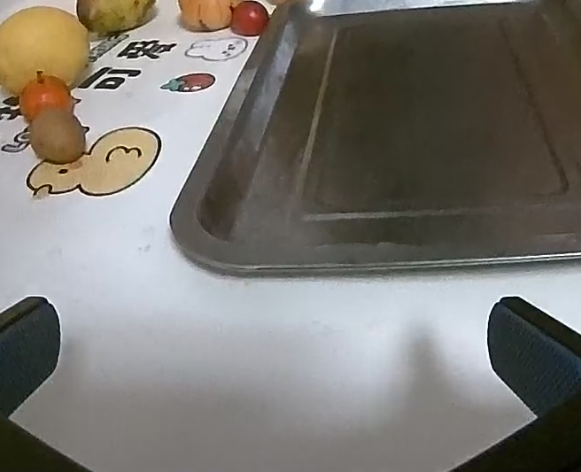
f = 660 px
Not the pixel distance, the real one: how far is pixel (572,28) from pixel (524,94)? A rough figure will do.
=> 85 mm
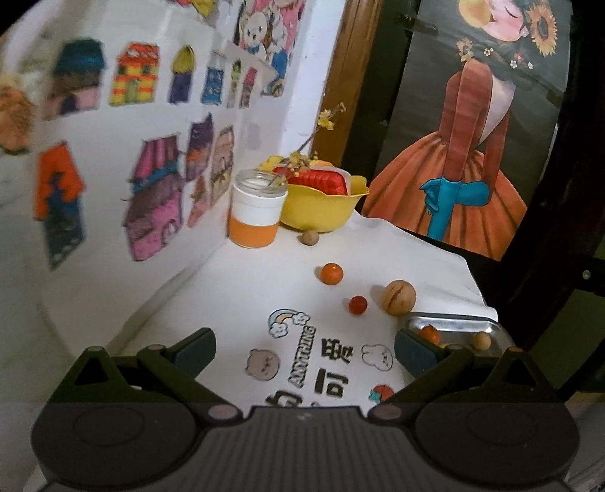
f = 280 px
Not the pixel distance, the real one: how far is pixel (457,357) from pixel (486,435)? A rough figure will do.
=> 50 mm
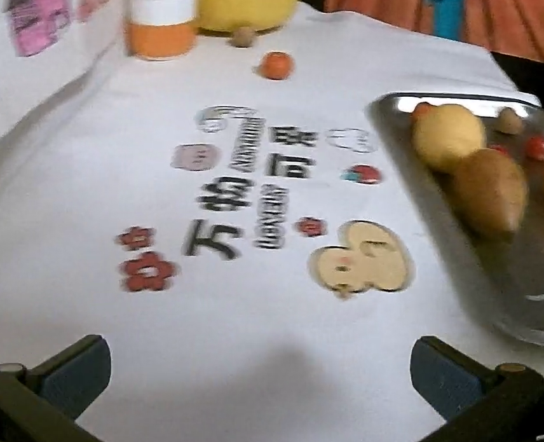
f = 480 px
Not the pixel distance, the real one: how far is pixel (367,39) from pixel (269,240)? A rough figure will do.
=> 453 mm
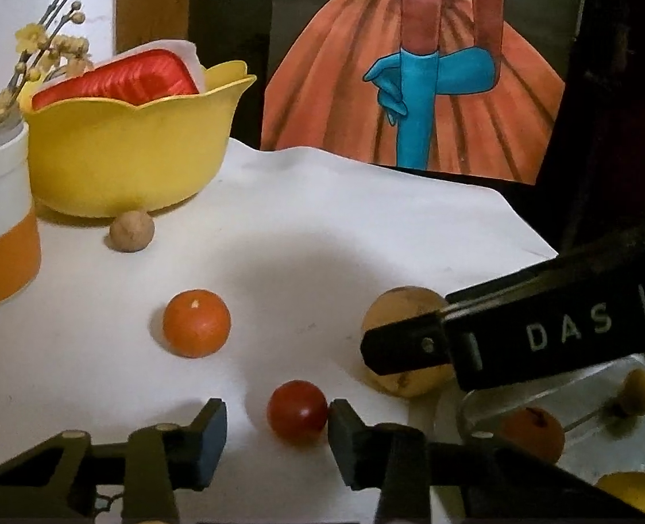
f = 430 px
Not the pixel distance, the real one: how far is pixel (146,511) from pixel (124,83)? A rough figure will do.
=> 270 mm
